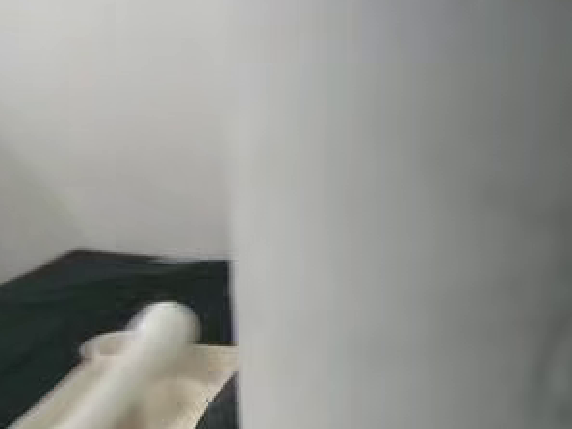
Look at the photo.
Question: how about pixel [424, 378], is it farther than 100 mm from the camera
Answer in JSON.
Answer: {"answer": false}

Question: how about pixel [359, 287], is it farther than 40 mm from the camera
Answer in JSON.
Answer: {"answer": true}

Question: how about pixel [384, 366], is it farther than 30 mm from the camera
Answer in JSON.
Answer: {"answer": true}

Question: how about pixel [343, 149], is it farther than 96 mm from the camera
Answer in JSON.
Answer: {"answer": false}

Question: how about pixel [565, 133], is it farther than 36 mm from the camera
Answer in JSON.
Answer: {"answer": true}

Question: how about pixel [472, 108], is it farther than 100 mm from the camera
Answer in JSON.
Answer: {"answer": false}

